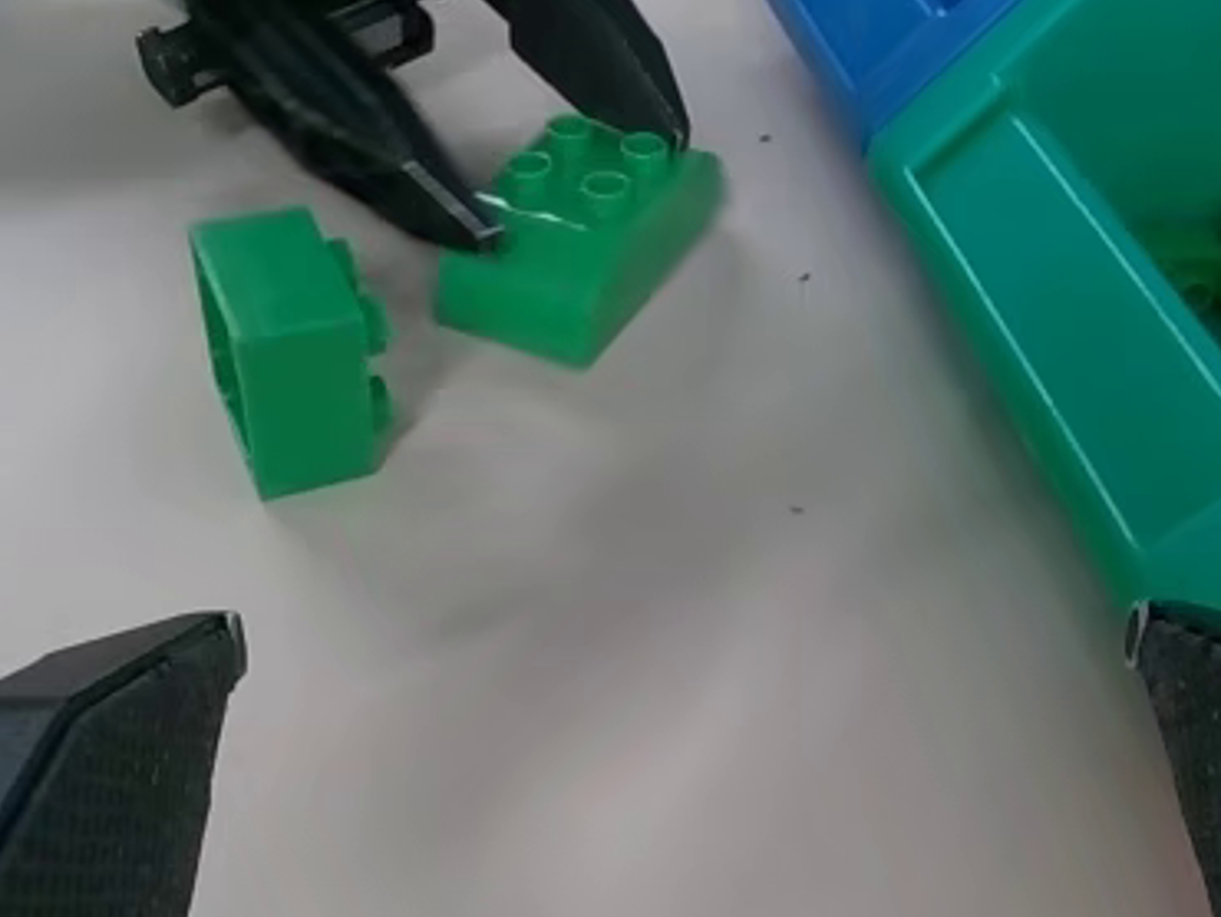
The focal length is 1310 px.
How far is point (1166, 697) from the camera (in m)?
0.100
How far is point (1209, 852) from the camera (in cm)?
9.2
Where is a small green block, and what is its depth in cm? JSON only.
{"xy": [602, 209], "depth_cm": 24.2}
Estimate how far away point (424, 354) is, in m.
0.243
